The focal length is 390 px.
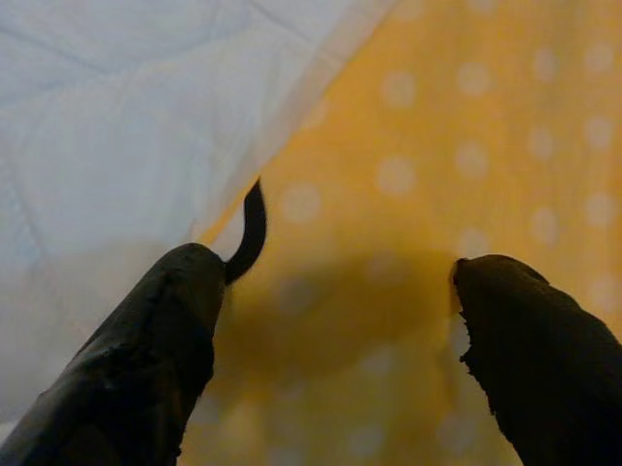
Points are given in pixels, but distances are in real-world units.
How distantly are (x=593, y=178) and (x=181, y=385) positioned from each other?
0.13 m

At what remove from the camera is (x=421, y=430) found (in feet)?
0.35

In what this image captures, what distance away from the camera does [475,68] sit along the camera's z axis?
0.11 m

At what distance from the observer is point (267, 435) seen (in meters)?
0.10

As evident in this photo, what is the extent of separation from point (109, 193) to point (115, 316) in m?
0.05

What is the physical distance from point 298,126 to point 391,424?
0.278 feet

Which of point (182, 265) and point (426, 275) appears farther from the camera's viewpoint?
point (426, 275)

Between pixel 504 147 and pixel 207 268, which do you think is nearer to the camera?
pixel 207 268

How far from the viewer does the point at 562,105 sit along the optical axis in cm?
11.8

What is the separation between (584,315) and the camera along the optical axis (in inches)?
2.74

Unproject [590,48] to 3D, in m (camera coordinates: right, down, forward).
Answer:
(0.085, -0.057, 0.121)

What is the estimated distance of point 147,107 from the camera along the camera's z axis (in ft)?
0.35

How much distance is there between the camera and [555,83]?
0.384 ft

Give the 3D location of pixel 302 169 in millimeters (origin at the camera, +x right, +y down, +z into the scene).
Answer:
(-2, -17, 108)

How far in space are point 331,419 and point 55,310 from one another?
76 millimetres

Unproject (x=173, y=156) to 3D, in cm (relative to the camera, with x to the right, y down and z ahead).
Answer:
(-3.7, -2.0, 10.7)

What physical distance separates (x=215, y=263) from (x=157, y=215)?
0.076 ft

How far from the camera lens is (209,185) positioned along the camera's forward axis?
0.352 ft

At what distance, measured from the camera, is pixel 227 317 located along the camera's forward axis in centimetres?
10.1

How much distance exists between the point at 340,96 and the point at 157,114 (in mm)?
50

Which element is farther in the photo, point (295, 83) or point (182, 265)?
point (295, 83)
